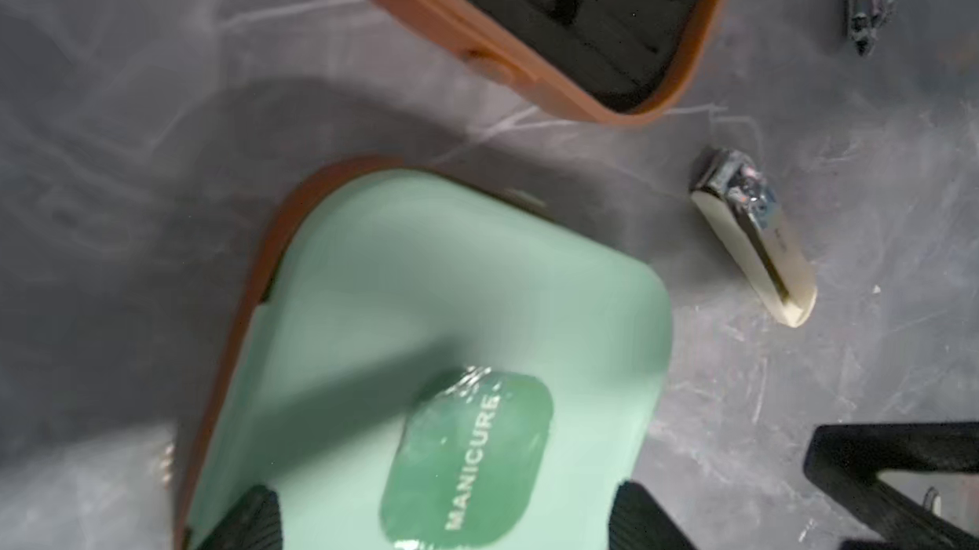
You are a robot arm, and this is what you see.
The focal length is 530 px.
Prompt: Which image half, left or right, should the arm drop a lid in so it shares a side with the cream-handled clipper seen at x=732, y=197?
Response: right

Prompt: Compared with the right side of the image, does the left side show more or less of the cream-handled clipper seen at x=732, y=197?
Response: less

